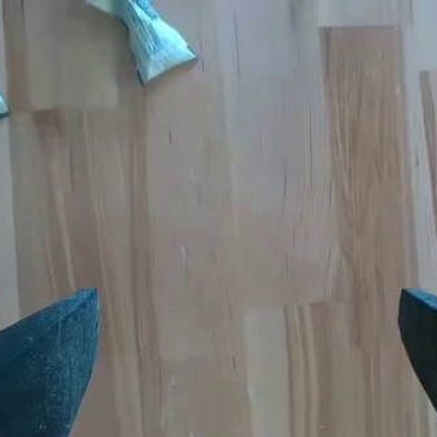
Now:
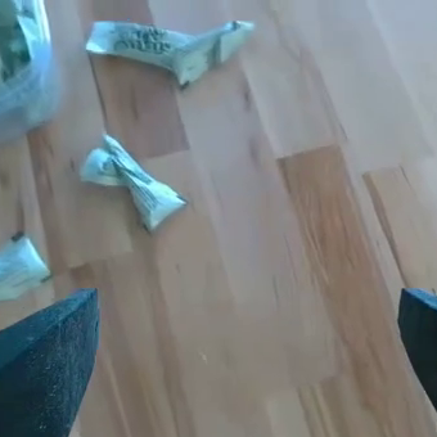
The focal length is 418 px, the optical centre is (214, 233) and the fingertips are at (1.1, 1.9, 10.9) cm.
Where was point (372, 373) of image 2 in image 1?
[371, 306]
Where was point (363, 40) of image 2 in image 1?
out of view
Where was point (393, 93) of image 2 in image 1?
out of view
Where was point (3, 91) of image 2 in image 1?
out of view
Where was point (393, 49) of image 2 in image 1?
out of view
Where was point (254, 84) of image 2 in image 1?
out of view
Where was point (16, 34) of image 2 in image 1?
out of view
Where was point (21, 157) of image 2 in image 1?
out of view
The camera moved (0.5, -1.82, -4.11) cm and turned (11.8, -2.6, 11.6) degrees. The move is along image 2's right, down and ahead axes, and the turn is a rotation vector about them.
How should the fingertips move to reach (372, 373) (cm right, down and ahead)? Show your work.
Match in image 1: (371, 306)
Lens distortion: small
Corrected for the turn = (371, 306) rotated by (-11.8, 2.6, -11.6) degrees = (423, 363)
Shift in x = 423 - 372 = 51 px
Pixels from centre = 423 - 214 = 209 px
Depth = (focal length * move right - pixels from centre * move ahead) / shift = (418 * 0.5 - 209 * (-4.11)) / 51 = (209 - (-858.99)) / 51 = 1067.99 / 51 = 20.9 cm
Right of the camera = (x - centre x) * depth / focal length = (372 - 214) * 20.9 / 418 = 7.9 cm
Down from the camera = (y - centre y) * depth / focal length = (373 - 233) * 20.9 / 418 = 7.0 cm
Offset = (right, down, depth) - fingertips = (7.9, 7.0, 20.9) - (1.1, 1.9, 10.9) = (6.8, 5.1, 10.0) cm
Between the fingers? no
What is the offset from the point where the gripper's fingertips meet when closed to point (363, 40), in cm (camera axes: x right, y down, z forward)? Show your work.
Match in image 1: out of view, so can't triangulate
Depth ~ 25.8 cm
Right of the camera = (x - centre x) * depth / focal length = (363 - 214) * 25.8 / 418 = 9.2 cm
Down from the camera = (y - centre y) * depth / focal length = (40 - 233) * 25.8 / 418 = -11.9 cm
Offset = (right, down, depth) - fingertips = (9.2, -11.9, 25.8) - (1.1, 1.9, 10.9) = (8.1, -13.8, 14.9) cm
Between the fingers? no
